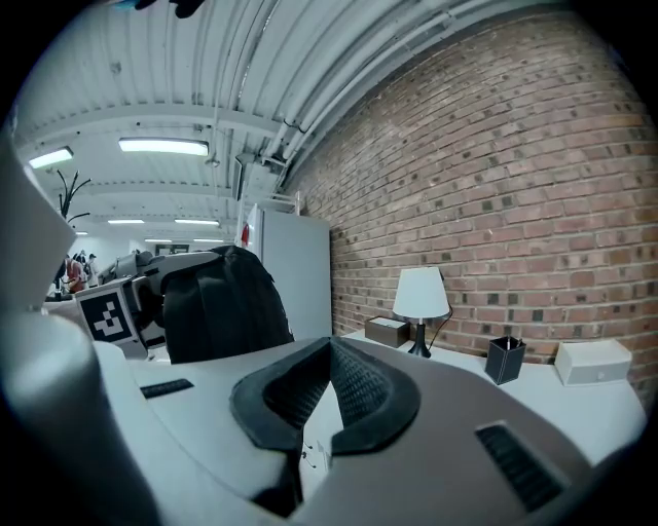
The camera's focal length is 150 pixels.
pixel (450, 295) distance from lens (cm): 55
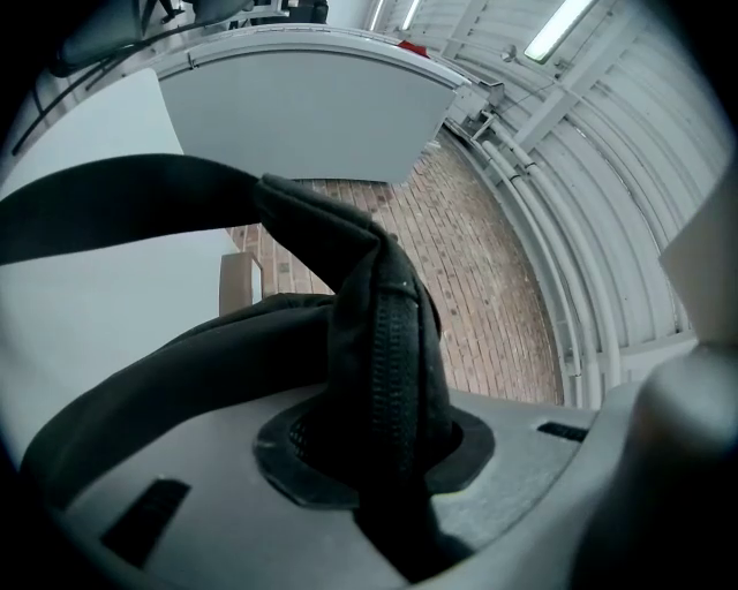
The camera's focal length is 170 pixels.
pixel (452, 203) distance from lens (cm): 97
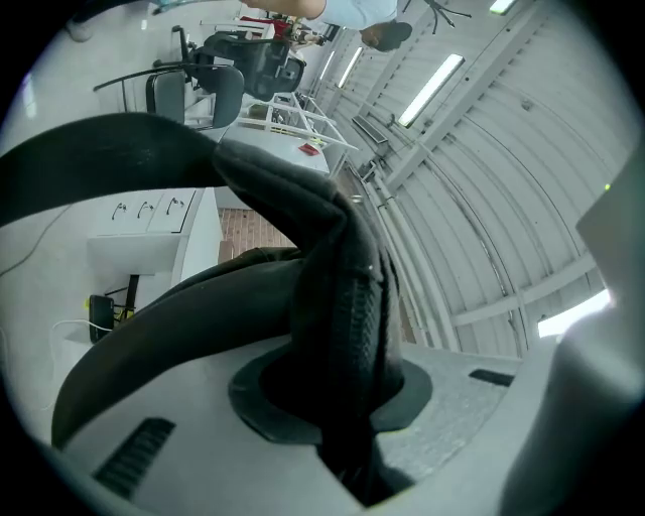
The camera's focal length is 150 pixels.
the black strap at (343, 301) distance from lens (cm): 6
